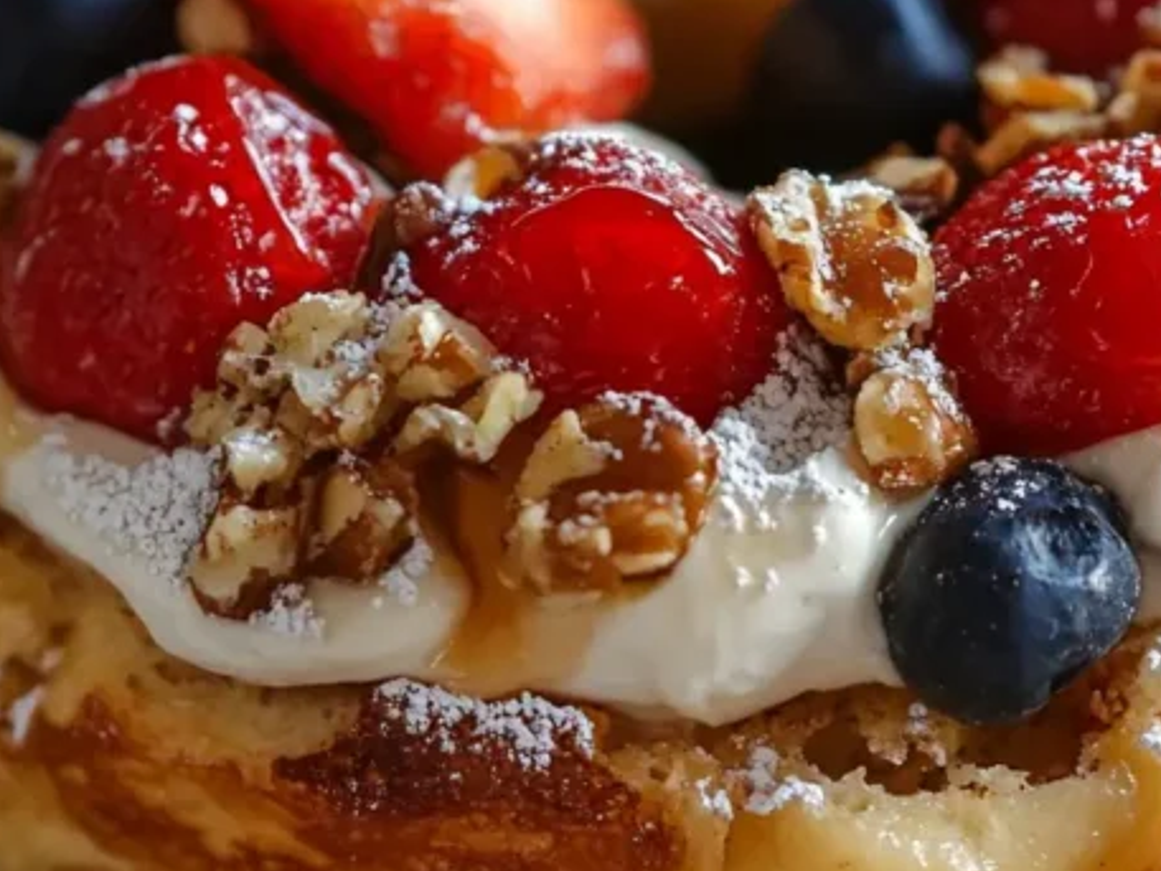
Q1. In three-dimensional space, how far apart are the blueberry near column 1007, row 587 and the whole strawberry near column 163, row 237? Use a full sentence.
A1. Taking depth into account, the blueberry near column 1007, row 587 and the whole strawberry near column 163, row 237 are 5.4 cm apart.

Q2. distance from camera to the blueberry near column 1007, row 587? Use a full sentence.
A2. The blueberry near column 1007, row 587 sits 22.5 cm from the camera.

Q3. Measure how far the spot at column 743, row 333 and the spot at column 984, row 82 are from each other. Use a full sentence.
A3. The spot at column 984, row 82 lies at a distance from the spot at column 743, row 333 of about 2.7 cm.

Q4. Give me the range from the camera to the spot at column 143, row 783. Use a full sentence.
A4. From the look of it, the spot at column 143, row 783 is 24.1 cm from the camera.

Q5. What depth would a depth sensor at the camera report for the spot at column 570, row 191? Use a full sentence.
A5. In this image, the depth of the spot at column 570, row 191 is roughly 23.6 cm.

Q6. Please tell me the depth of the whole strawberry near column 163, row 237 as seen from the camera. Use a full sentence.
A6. The z-distance from the camera to the whole strawberry near column 163, row 237 is 23.6 cm.

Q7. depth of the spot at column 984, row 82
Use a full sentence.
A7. The camera is separated from the spot at column 984, row 82 by 25.2 cm.

